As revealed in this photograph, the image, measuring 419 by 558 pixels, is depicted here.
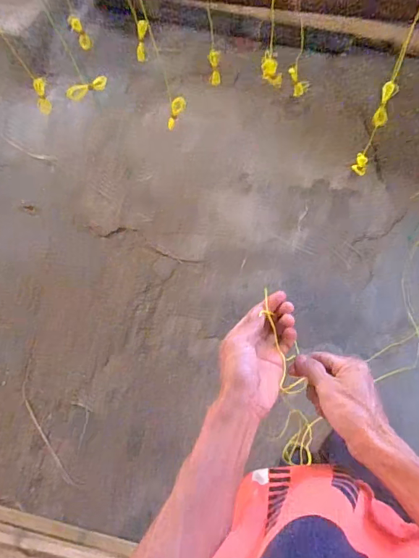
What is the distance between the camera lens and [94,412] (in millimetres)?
1256

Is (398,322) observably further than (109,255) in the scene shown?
No

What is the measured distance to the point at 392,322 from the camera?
1196 mm

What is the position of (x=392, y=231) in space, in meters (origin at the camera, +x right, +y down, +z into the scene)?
(0.556, -0.146, 1.253)

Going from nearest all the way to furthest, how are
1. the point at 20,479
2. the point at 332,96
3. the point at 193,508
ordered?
the point at 193,508, the point at 20,479, the point at 332,96

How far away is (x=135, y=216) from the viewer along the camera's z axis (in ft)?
4.708

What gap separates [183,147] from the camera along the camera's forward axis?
145.3cm

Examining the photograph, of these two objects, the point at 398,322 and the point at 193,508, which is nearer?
the point at 193,508

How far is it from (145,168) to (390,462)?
51.81 inches

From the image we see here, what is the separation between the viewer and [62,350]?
1304 millimetres

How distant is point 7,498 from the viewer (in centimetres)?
119.0

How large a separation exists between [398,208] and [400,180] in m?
0.082

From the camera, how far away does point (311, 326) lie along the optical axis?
1.308 m

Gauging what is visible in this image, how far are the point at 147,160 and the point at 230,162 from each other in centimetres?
29.8

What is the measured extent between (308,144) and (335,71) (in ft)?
0.770

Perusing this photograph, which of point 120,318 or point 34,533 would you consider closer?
point 34,533

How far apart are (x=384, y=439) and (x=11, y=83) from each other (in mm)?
1846

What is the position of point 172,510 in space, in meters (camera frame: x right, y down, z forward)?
(-0.029, 0.185, 0.328)

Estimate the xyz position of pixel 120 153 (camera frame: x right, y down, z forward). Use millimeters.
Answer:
(-321, -453, 1480)

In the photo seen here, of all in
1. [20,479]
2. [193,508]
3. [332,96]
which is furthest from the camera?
[332,96]

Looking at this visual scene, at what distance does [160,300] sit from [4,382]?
1.843 feet

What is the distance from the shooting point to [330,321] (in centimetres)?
129.0

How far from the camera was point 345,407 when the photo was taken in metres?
0.361
